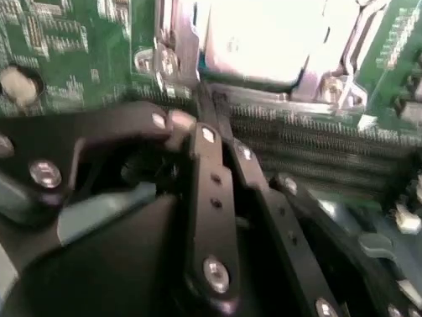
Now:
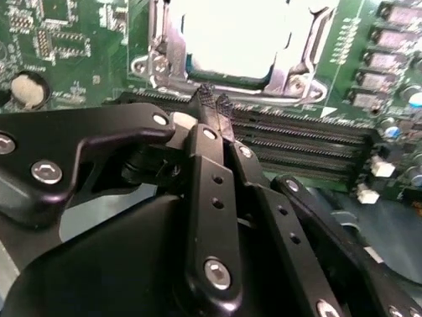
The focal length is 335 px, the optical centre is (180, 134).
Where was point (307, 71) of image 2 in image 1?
[346, 72]
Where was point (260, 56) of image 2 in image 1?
[289, 54]
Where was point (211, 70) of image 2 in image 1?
[228, 68]
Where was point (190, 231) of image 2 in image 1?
on the gripper
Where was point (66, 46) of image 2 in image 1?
[59, 35]
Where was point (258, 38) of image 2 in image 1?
[288, 32]
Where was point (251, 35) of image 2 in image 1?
[279, 28]
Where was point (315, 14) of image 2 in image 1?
[362, 7]
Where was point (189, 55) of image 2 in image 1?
[202, 51]
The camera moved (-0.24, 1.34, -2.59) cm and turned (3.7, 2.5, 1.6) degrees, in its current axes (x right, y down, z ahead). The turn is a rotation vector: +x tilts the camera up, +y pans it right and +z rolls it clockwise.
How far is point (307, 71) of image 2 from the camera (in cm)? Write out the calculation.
Match in image 1: (346, 72)
Lens distortion: small
Corrected for the turn = (346, 72) rotated by (-3.7, -2.5, -1.6) degrees = (325, 91)
Disparity in y = 91 − 71 = 20 px
Pixels from centre = 91 − 134 = -43 px
Depth = (focal length × move down − pixels from centre × move ahead) / disparity = (335 × 1.34 − (-43) × (-2.59)) / 20 = (448.9 − 111.37) / 20 = 337.53 / 20 = 16.9 cm
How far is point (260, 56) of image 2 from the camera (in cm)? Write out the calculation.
Match in image 1: (289, 54)
Lens distortion: small
Corrected for the turn = (289, 54) rotated by (-3.7, -2.5, -1.6) degrees = (270, 75)
Disparity in y = 75 − 56 = 19 px
Pixels from centre = 75 − 134 = -59 px
Depth = (focal length × move down − pixels from centre × move ahead) / disparity = (335 × 1.34 − (-59) × (-2.59)) / 19 = (448.9 − 152.81) / 19 = 296.09 / 19 = 15.6 cm
